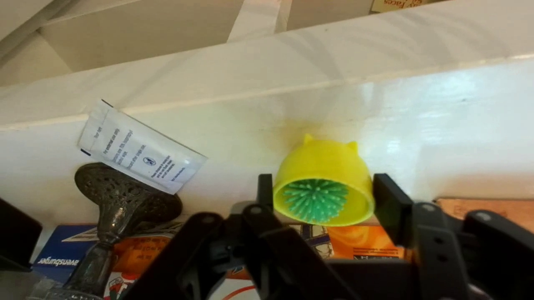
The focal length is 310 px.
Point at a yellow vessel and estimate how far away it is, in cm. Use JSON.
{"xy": [325, 160], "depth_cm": 14.9}
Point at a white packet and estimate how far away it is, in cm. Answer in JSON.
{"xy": [141, 145], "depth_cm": 20.9}
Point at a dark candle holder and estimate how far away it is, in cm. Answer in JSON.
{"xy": [106, 233], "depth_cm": 23.8}
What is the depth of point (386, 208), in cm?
14.7
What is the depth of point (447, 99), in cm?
14.9
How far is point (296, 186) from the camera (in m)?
0.16
